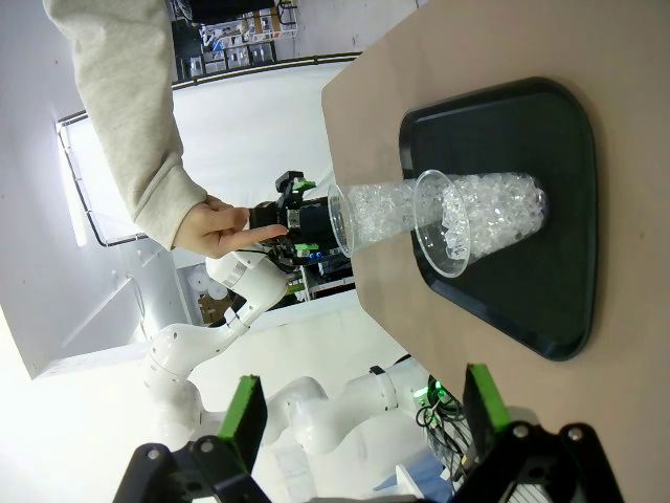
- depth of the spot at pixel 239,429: 4.2 in
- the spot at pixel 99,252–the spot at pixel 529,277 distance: 141.8 in
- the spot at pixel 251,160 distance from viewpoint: 89.4 in
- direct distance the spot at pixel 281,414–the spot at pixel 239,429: 31.2 in
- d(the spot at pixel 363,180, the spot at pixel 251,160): 66.5 in
